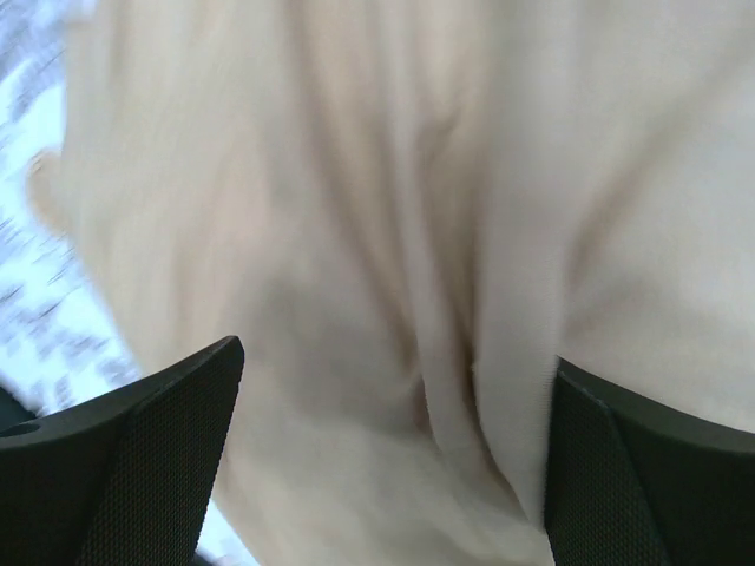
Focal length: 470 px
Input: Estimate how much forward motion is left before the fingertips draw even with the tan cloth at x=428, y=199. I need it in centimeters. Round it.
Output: 3 cm
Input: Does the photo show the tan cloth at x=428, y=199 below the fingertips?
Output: No
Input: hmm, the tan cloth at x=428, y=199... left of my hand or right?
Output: Right
